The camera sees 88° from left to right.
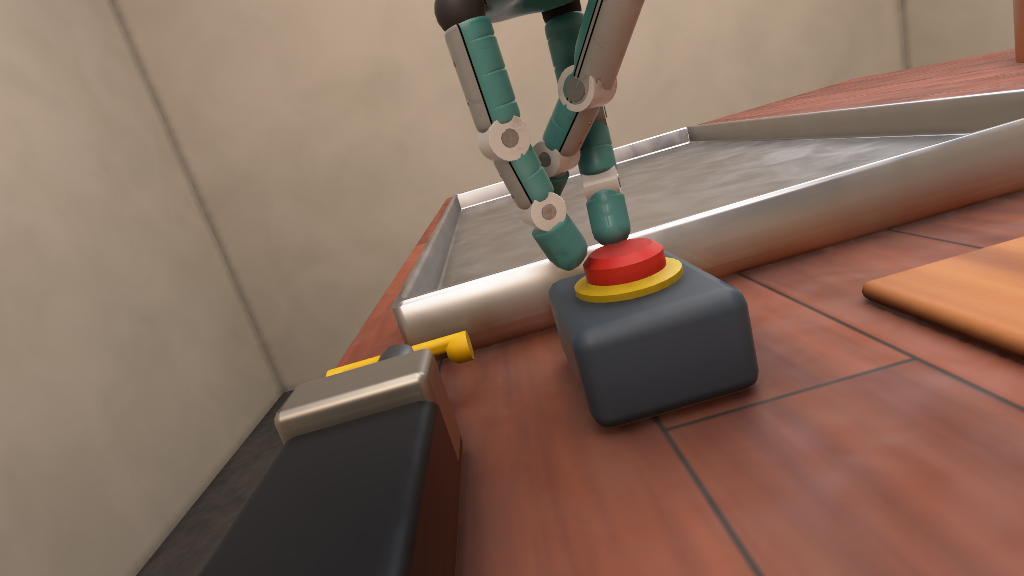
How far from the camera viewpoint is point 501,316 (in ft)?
1.104

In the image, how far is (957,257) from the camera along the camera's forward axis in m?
0.252

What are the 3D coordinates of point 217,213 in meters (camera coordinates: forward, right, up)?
(2.592, -1.436, 0.363)

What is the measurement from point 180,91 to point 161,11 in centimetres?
33.6

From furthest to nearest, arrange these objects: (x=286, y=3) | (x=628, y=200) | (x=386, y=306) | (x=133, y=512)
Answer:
(x=286, y=3)
(x=133, y=512)
(x=628, y=200)
(x=386, y=306)

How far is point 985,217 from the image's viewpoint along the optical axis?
31.6 centimetres

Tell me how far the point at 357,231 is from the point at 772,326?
8.447ft

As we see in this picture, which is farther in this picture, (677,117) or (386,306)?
(677,117)

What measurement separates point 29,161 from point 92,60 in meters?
0.675

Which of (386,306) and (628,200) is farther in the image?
(628,200)

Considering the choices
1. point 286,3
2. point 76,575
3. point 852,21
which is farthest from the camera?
point 852,21

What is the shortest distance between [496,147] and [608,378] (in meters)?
0.100

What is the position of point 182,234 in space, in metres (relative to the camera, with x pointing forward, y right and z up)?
(2.362, -1.465, 0.238)

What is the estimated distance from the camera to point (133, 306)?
1.940 metres

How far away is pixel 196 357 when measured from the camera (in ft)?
7.256

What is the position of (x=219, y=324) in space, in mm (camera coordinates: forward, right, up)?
(2444, -1345, -168)

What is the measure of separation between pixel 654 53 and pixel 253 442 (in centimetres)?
255.6

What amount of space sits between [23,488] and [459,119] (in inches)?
80.31

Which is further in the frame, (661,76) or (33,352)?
(661,76)

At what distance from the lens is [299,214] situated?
103.01 inches

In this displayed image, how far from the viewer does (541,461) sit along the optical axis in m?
0.208

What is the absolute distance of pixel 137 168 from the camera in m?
2.187

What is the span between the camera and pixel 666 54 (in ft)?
8.303
